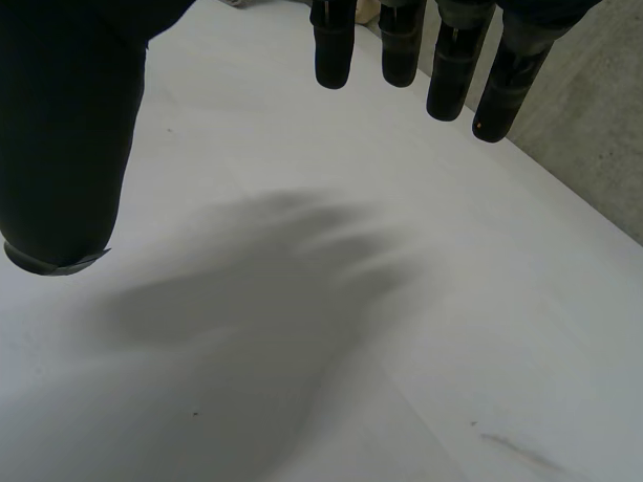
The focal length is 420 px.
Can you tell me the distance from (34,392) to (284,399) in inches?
2.93

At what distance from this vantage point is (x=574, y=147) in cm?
58.1

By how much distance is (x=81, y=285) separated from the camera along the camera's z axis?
0.139 metres

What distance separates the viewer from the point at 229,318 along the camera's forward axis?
0.157m

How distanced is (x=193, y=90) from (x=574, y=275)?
1.082ft

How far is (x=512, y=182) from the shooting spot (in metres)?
0.459

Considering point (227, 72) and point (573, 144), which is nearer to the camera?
point (227, 72)

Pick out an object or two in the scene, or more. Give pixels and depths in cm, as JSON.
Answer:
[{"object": "plain counter", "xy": [405, 332], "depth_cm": 19.6}]

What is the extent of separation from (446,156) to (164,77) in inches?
10.70

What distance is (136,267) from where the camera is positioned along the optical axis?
154 millimetres

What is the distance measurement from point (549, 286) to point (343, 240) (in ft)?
0.582

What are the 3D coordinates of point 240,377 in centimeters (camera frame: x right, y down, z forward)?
(-2.8, 4.7, 14.2)

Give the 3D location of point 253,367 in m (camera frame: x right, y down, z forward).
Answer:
(-0.024, 0.045, 0.147)

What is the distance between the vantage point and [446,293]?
235 mm

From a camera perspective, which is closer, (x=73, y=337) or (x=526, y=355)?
(x=73, y=337)

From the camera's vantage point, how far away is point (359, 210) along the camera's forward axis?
0.257 meters

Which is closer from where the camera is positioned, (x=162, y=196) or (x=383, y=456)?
(x=383, y=456)

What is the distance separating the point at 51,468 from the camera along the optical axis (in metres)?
0.101
